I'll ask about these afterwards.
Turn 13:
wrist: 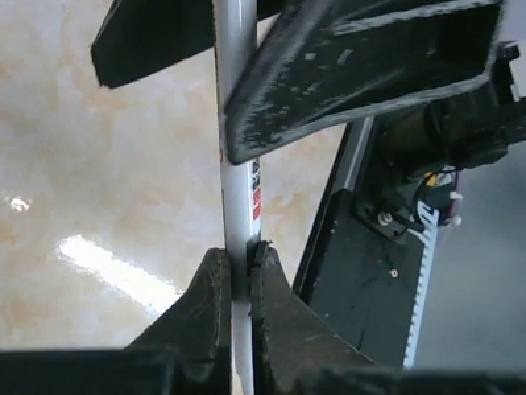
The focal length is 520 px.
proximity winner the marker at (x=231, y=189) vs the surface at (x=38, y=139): the marker at (x=231, y=189)
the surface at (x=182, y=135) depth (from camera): 0.41 metres
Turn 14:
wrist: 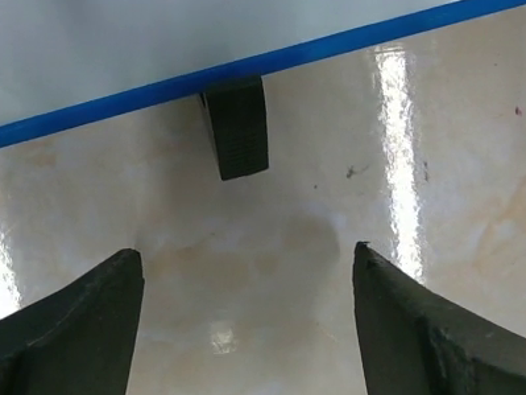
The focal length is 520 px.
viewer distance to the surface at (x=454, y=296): 0.17 metres
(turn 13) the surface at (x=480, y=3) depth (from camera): 0.13 metres
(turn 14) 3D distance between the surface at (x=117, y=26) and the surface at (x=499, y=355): 0.12 metres
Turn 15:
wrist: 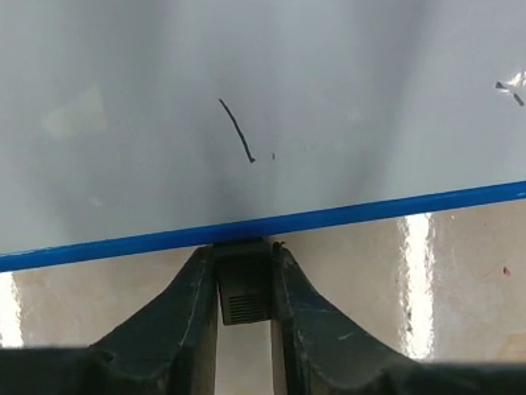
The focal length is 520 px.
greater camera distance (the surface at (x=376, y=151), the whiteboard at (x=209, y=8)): the surface at (x=376, y=151)
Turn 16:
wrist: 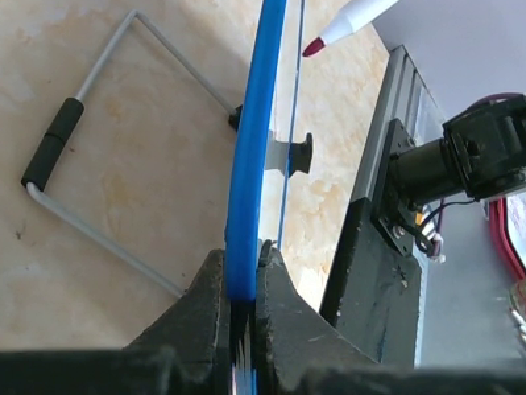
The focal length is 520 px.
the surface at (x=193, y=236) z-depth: 0.30 metres
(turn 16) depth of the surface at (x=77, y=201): 0.25 metres
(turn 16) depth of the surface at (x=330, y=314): 0.40 metres
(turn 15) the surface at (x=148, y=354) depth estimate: 0.07 metres
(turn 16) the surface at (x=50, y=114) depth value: 0.25 metres
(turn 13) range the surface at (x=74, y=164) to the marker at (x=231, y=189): 0.25 metres
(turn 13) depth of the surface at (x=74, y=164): 0.35 metres
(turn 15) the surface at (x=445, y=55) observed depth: 0.13 metres
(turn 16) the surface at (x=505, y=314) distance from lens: 0.78 metres
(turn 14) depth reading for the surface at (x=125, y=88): 0.14 metres
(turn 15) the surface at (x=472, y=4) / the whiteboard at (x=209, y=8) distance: 0.06 metres
